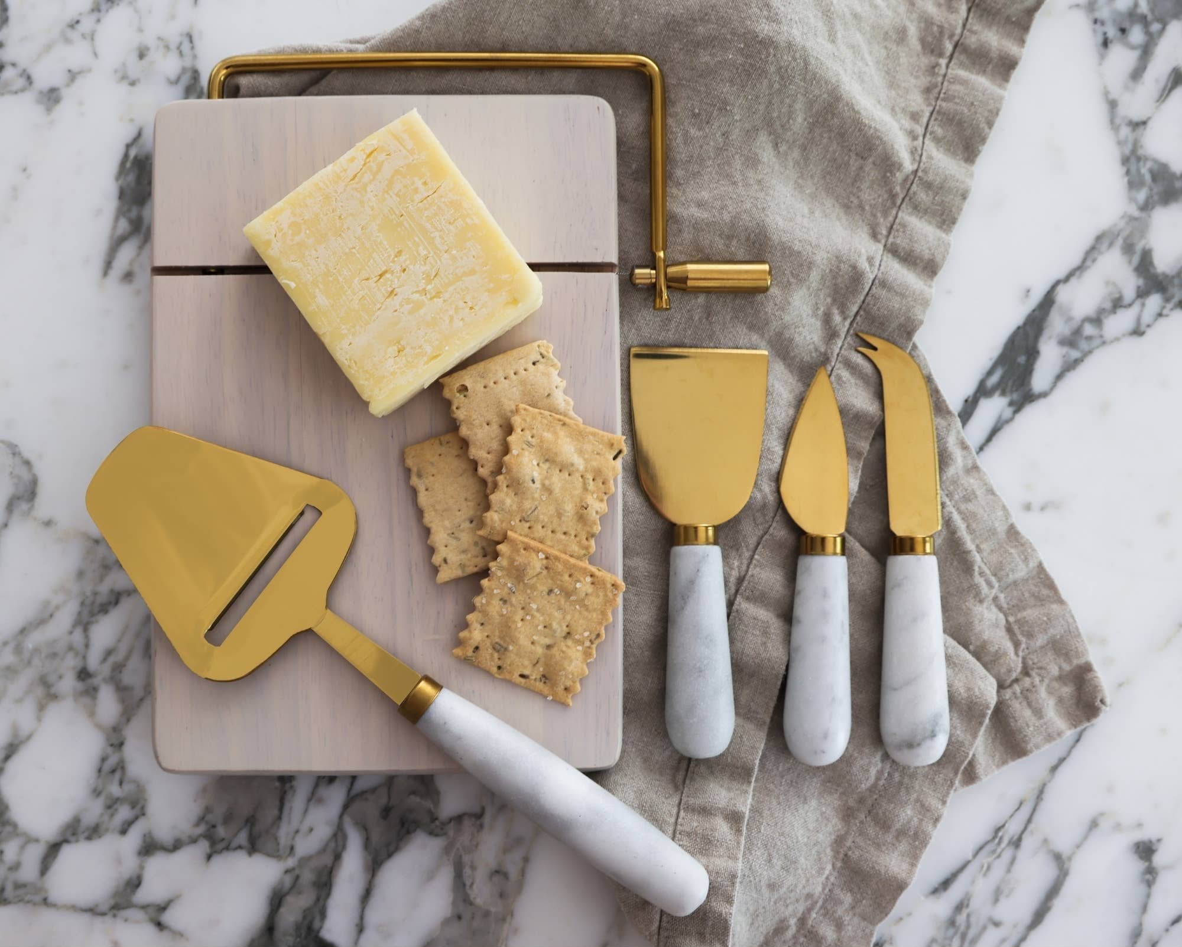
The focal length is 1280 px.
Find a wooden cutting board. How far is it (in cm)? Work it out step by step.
Location: (335, 436)
Edge pixels: (350, 771), (383, 95)
Size in the image = sqrt((383 - 350)**2 + (771 - 95)**2) = 677 px
Physical size ~ 21.9 cm
Distance from the camera = focal length * physical size / size in the image = 1280 * 21.9 / 677 = 41.4 cm
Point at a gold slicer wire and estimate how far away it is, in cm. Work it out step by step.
Location: (597, 61)
Edge pixels: (233, 57), (767, 264)
Size in the image = sqrt((767 - 233)**2 + (264 - 57)**2) = 573 px
Physical size ~ 19.0 cm
Distance from the camera = focal length * physical size / size in the image = 1280 * 19.0 / 573 = 42.4 cm
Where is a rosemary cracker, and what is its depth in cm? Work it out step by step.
Location: (539, 618)
Edge pixels: (505, 679), (572, 559)
Size in the image = sqrt((572 - 505)**2 + (679 - 559)**2) = 137 px
Physical size ~ 4.4 cm
Distance from the camera = focal length * physical size / size in the image = 1280 * 4.4 / 137 = 41.1 cm
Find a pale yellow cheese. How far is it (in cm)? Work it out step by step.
Location: (395, 262)
Edge pixels: (326, 168), (466, 357)
Size in the image = sqrt((466 - 326)**2 + (357 - 168)**2) = 235 px
Physical size ~ 7.2 cm
Distance from the camera = focal length * physical size / size in the image = 1280 * 7.2 / 235 = 39.2 cm
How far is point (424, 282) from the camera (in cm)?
39.2
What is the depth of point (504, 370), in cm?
40.9
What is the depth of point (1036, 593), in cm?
44.4
